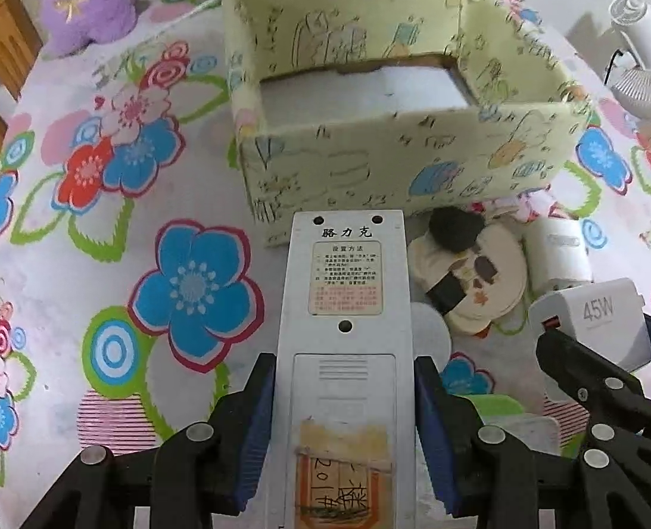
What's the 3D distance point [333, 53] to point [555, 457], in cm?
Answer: From point [333, 53] to point [555, 457] it is 28.3cm.
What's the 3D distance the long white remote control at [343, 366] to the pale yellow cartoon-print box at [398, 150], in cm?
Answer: From the long white remote control at [343, 366] to the pale yellow cartoon-print box at [398, 150] it is 9.7cm.
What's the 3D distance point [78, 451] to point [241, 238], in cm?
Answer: From point [78, 451] to point [241, 238] it is 17.7cm.
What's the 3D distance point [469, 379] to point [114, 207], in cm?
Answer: From point [469, 379] to point [114, 207] it is 26.4cm.
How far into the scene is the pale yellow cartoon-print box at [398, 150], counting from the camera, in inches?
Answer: The pale yellow cartoon-print box at [398, 150] sits 6.0in from the camera.
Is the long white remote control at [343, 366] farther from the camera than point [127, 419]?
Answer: no
